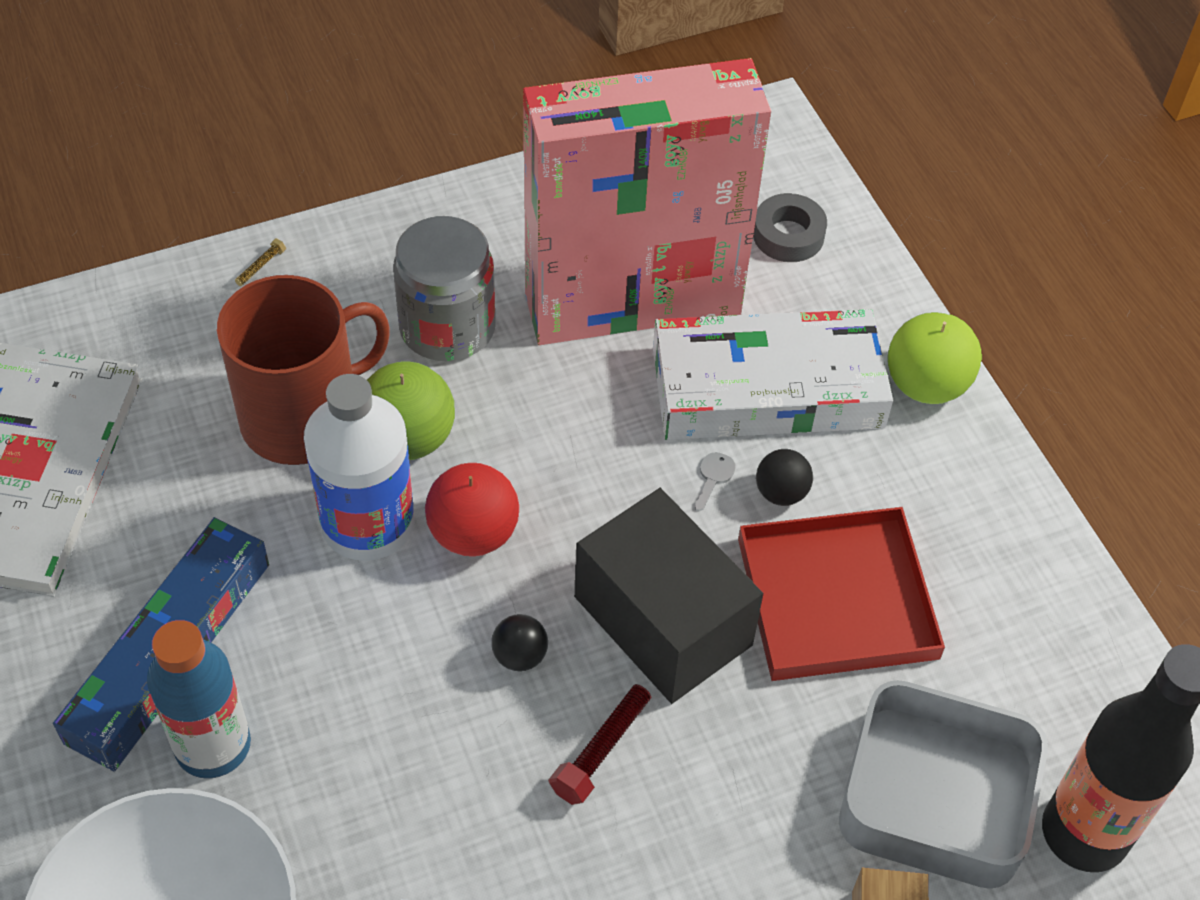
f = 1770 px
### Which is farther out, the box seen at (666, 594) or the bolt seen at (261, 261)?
The bolt

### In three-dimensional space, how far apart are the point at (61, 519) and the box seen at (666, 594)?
Approximately 0.45m

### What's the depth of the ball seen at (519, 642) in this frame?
Approximately 1.21m

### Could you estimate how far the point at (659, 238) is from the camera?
Approximately 1.33m

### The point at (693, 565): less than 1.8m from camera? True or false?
True

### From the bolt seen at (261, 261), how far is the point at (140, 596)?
Approximately 0.31m

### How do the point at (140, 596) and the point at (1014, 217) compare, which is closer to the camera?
The point at (140, 596)

